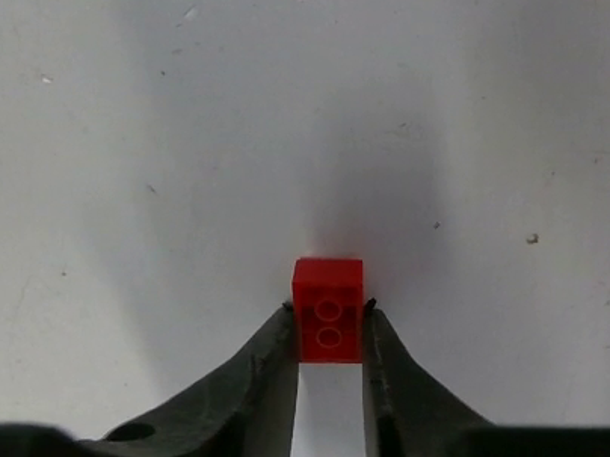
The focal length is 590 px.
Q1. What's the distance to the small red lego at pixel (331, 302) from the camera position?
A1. 13.7 cm

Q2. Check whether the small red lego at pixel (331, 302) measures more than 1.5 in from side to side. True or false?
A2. false

